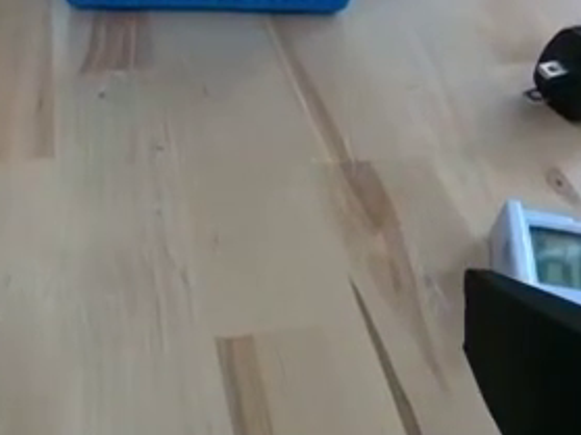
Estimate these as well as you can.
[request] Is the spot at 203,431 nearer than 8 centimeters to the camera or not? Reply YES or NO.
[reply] NO.
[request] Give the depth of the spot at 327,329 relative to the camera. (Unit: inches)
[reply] 7.9 inches.
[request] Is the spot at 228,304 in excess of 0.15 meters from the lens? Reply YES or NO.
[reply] YES.
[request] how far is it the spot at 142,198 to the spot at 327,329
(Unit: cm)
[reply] 7.5 centimeters.
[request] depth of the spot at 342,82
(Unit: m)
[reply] 0.277 meters.
